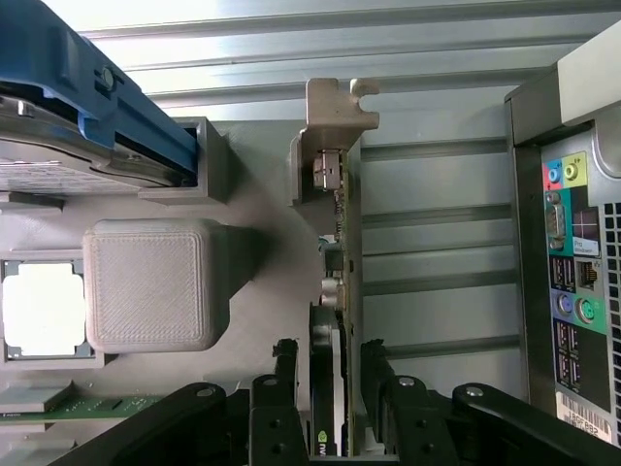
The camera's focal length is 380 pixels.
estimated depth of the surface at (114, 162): 5.0 in.
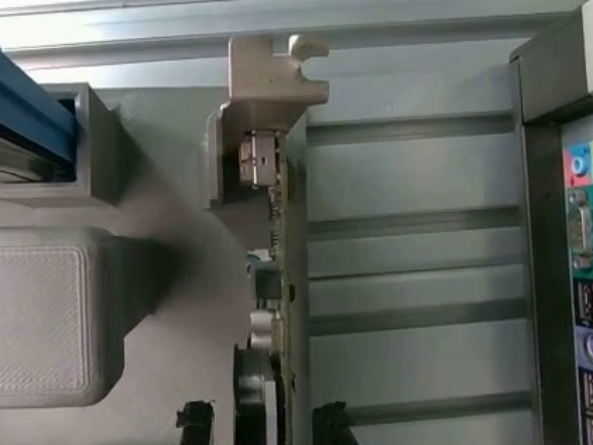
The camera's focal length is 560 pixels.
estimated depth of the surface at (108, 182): 7.9 in.
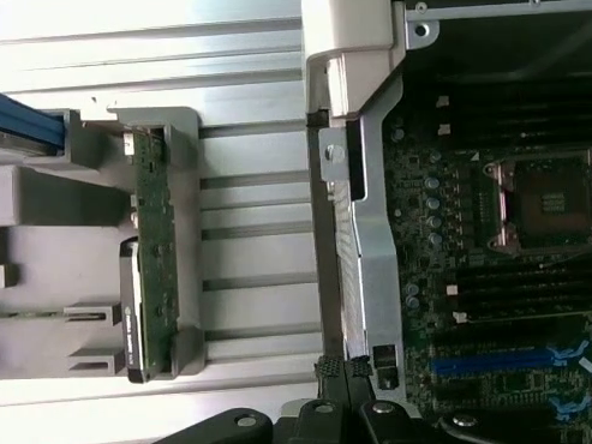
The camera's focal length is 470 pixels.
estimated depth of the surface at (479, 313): 13.1 in.
